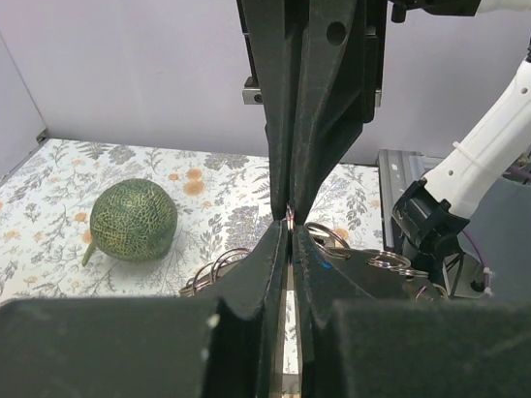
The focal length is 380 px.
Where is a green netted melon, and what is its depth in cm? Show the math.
Position in the image: (134, 213)
Opposite edges: (126, 180), (131, 260)
Apparent size = √((131 - 126)² + (260 - 180)²) = 80 px
Real size ≈ 11.2 cm
Depth = focal length × real size / apparent size = 380 × 11.2 / 80 = 53.2 cm
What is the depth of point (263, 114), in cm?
76.8
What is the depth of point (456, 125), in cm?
74.6
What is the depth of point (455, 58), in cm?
65.9
